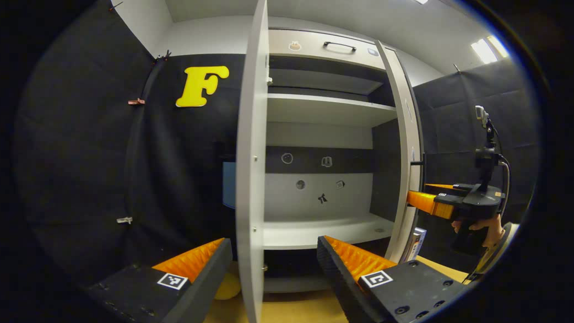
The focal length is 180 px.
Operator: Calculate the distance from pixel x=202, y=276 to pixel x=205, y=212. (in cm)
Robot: That's roughly 76.4 cm.
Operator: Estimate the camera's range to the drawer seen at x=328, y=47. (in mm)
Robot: 447 mm from the camera.
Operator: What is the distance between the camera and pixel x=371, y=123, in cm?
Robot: I'd say 64.4 cm.
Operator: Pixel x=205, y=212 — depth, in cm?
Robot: That's 73.5 cm.
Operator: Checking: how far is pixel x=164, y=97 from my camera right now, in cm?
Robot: Pixel x=164, y=97 sits about 70.1 cm away.
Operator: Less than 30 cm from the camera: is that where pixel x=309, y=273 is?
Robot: nope
